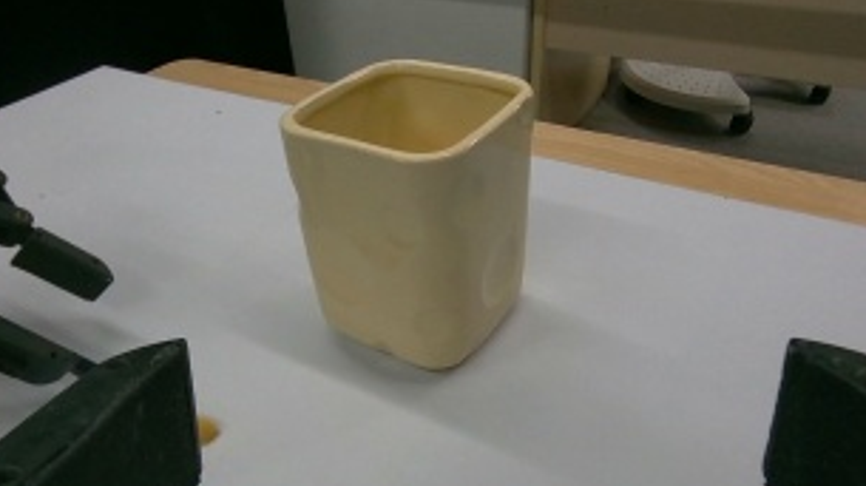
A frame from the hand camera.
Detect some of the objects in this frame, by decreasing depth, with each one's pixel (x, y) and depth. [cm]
1. office chair: [674, 86], 172.0 cm
2. small orange object: [208, 430], 26.3 cm
3. cream ceramic cup: [410, 177], 21.1 cm

